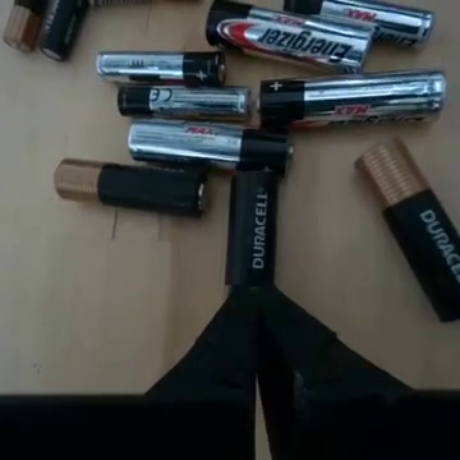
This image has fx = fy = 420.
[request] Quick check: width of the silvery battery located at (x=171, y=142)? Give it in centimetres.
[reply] 1.3
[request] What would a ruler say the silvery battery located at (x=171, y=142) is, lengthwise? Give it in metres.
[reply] 0.051
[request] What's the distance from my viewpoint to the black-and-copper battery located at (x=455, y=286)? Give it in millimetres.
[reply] 102
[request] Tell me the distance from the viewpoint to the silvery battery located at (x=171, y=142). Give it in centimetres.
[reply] 12.8
